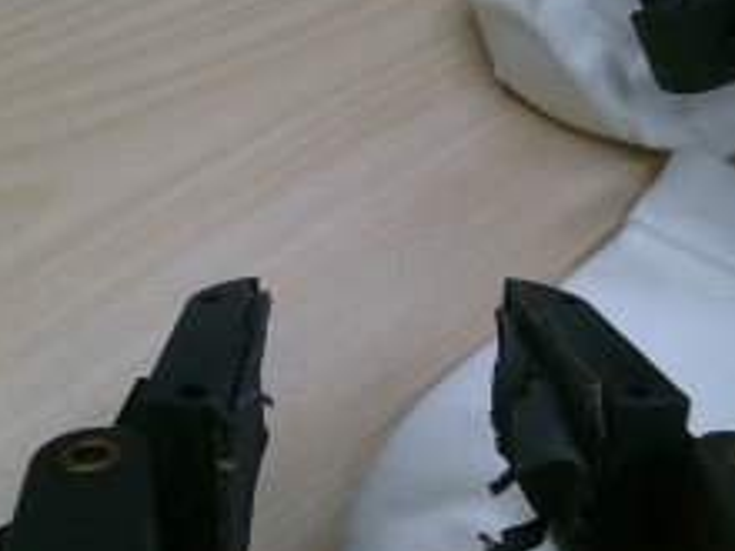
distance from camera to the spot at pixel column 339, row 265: 16.8 cm
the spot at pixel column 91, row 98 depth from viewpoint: 18.7 cm
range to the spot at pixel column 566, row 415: 8.1 cm
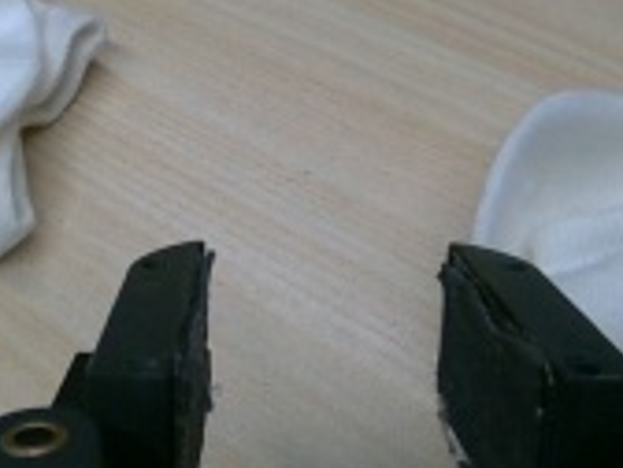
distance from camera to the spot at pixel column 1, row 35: 17.6 cm
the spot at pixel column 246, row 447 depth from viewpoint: 13.4 cm
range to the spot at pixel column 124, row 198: 16.4 cm
